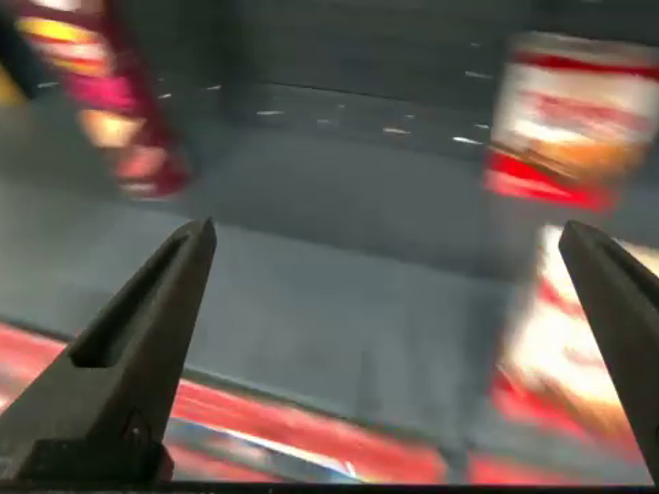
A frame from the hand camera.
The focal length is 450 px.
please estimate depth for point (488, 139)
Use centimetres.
45.4
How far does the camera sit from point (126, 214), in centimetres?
44.8
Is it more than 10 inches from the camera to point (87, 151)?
Yep.
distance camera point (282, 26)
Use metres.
0.434
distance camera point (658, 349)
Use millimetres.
77
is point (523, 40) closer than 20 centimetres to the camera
Nope.
